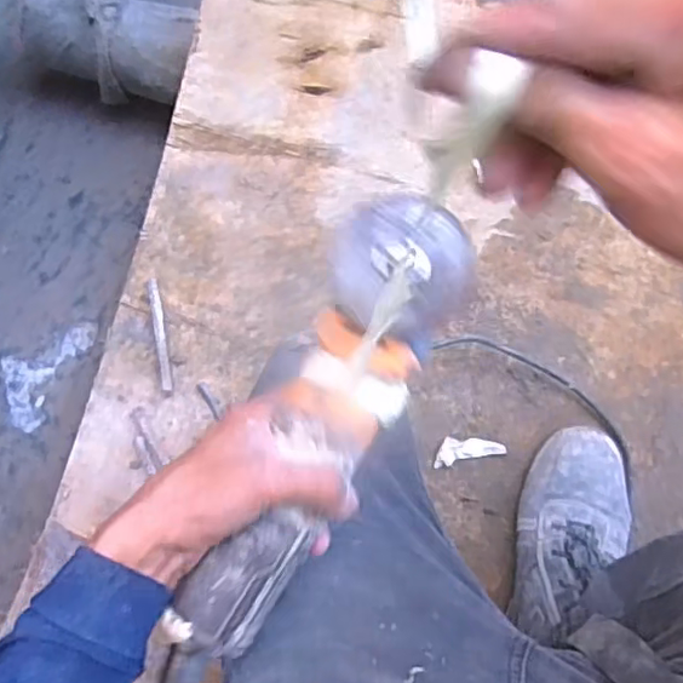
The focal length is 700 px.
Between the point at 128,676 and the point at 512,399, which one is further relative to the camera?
the point at 512,399

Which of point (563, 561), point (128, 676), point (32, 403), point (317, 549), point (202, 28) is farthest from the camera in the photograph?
point (32, 403)

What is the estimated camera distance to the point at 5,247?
848mm

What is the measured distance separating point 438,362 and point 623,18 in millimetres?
588

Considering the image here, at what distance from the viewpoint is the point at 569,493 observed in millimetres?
699

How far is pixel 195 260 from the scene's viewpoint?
775mm

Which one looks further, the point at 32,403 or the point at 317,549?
the point at 32,403

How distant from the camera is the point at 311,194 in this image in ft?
2.564

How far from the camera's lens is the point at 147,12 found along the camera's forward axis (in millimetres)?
777

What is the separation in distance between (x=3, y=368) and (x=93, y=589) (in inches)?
21.60

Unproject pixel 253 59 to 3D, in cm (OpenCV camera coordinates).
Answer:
(-9.5, -30.7, 76.1)

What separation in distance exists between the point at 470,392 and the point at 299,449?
1.313 ft

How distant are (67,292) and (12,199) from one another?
0.138 meters

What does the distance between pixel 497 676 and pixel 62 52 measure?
2.526 ft

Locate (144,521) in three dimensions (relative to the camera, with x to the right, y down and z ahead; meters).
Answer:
(-0.104, 0.095, 0.370)

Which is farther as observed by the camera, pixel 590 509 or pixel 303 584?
pixel 590 509

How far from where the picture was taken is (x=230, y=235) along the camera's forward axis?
2.539ft

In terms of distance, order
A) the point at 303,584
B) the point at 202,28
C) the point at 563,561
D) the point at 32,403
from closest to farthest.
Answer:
1. the point at 303,584
2. the point at 563,561
3. the point at 202,28
4. the point at 32,403

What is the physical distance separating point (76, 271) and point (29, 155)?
0.160 metres

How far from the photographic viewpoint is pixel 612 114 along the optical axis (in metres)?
0.200

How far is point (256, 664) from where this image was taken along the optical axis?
0.477 meters

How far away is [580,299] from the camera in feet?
2.513

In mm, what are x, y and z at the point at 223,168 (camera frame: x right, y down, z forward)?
(-129, -189, 766)
